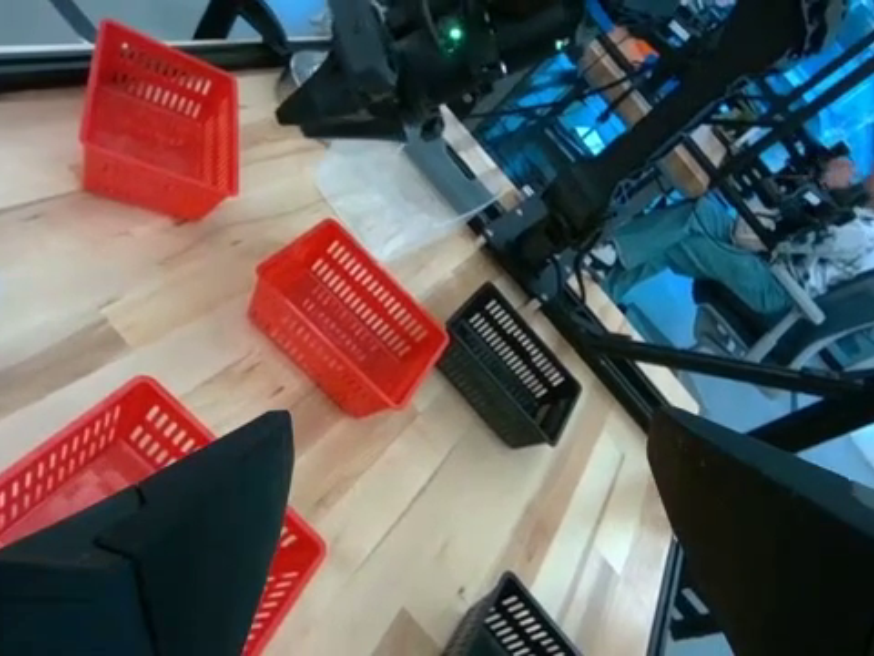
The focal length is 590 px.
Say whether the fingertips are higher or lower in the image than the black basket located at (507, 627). Higher
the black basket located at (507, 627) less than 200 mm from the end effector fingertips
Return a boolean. False
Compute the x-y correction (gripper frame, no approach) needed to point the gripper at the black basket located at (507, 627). Right by 57 mm / down by 307 mm
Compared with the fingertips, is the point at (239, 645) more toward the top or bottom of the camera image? Bottom
